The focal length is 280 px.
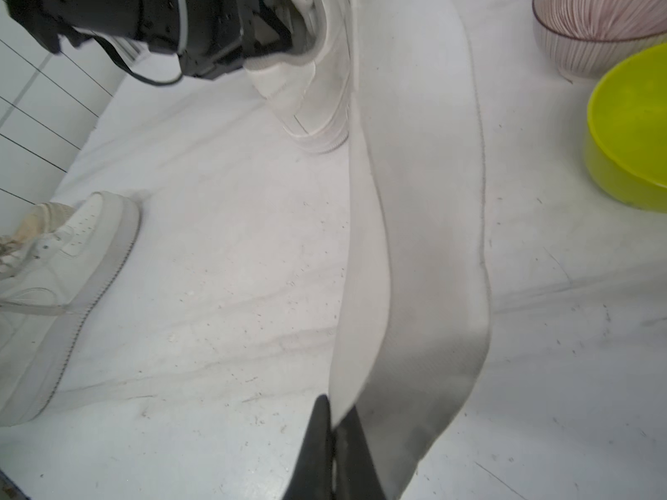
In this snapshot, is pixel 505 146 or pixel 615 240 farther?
pixel 505 146

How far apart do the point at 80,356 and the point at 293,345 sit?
0.979 ft

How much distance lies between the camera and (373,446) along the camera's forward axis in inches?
3.29

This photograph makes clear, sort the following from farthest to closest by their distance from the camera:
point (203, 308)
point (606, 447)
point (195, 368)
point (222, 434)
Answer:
point (203, 308) → point (195, 368) → point (222, 434) → point (606, 447)

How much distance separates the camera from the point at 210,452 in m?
0.247

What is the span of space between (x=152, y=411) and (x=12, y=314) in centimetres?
22.8

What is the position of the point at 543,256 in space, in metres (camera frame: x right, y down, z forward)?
(0.162, 0.005, 0.216)

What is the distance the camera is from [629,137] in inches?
8.50

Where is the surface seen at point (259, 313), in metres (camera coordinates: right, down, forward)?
(-0.075, 0.060, 0.285)

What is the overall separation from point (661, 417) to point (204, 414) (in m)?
0.332

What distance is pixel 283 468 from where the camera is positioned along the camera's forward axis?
22.3 centimetres

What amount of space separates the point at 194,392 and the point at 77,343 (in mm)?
213

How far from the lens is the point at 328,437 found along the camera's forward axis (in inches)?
2.89

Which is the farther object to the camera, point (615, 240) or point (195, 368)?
point (195, 368)

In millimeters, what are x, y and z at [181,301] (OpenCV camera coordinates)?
(-177, 56, 328)

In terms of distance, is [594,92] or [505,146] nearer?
[594,92]

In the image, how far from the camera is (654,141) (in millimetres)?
211

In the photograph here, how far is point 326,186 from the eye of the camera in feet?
1.046

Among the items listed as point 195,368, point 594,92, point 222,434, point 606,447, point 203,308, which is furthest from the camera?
point 203,308

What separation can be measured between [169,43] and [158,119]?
1.264ft

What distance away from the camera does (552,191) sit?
0.232 metres

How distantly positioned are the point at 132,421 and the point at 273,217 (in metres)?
0.244

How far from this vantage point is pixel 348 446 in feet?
0.229
